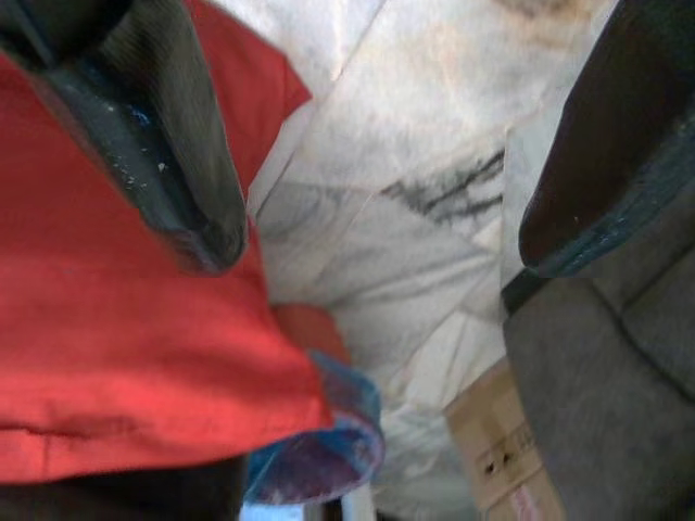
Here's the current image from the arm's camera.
For this image, is the camera closer to point (315,426) or not, when compared with point (0,306)? No
For this image, is the camera closer to point (242,239) or not, when compared with point (300,458)? Yes
For this image, is the camera closer to point (125,361) or not, when compared with point (352,129)? Yes
Camera-to-point (667,323) range (cm)? A rough figure will do. About 53 centimetres
Find the distance between point (300,458) and point (667,323). Use cm. A rough figure will do. About 61 centimetres
Not the pixel distance, the real one: how far is point (0,306) from point (315,426) (cm)? A rough figure will do. About 23 centimetres
